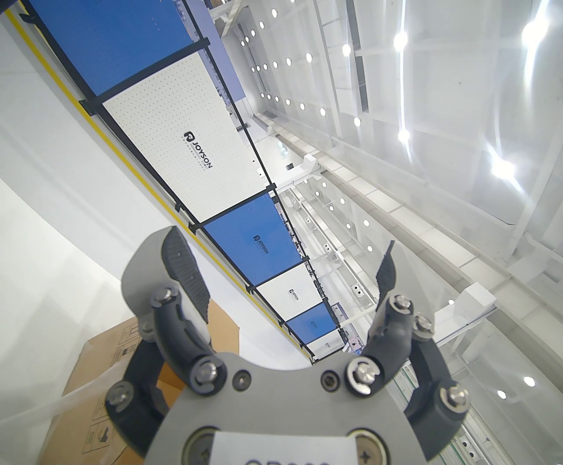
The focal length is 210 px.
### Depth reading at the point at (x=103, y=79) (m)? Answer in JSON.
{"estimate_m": 1.61}

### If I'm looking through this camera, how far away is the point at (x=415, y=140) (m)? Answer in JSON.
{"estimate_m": 8.82}

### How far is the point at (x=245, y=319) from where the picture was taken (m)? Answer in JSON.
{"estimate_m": 2.92}

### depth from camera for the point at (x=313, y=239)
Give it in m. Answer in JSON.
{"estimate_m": 13.51}

